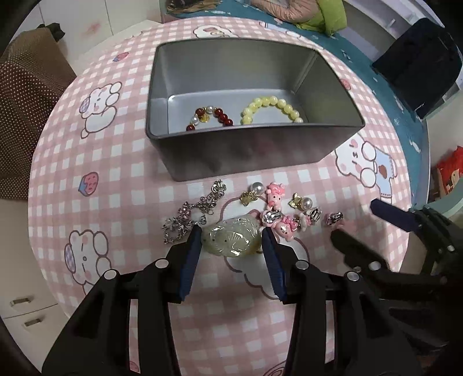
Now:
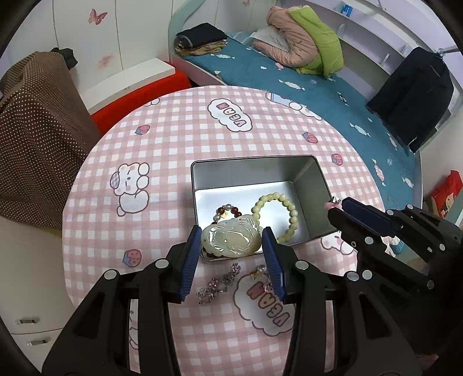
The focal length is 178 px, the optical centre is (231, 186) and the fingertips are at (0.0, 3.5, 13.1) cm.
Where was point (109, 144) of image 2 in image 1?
[85, 77]
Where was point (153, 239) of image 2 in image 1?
[114, 156]
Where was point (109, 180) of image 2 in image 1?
[79, 107]
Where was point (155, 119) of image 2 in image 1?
[135, 46]
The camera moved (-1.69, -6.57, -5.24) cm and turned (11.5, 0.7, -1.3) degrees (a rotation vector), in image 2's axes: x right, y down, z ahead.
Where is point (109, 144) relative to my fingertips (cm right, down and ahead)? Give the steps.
Match in image 1: (85, 77)
Lens distortion: too large to triangulate
Depth by eye ≈ 24.0 cm
Right of the camera ≈ -20.5 cm
Down from the camera ≈ -7.0 cm
Offset = (right, down, depth) − fingertips = (-20.5, -7.0, 24.0) − (0.0, 3.5, 13.1) = (-20.5, -10.5, 10.9) cm
Between the fingers? no
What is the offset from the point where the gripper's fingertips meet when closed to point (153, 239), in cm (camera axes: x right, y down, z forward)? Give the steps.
Match in image 1: (114, 156)
Lens distortion: too large to triangulate
Depth by eye ≈ 19.1 cm
Right of the camera ≈ -9.4 cm
Down from the camera ≈ 6.4 cm
Offset = (right, down, depth) − fingertips = (-9.4, 6.4, 19.1) − (0.0, 3.5, 13.1) = (-9.4, 2.9, 6.0) cm
Between the fingers? no
